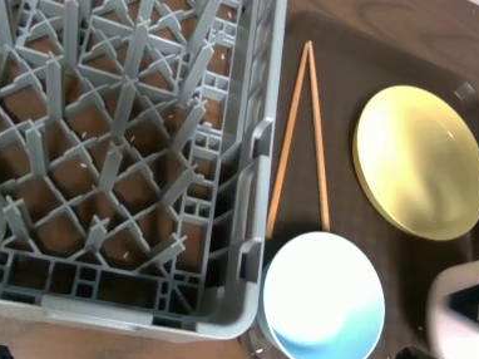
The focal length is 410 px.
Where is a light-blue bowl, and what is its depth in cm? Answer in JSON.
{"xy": [322, 300], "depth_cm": 39.0}
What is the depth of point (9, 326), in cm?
31.3
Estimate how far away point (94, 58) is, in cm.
37.3
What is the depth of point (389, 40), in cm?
51.2
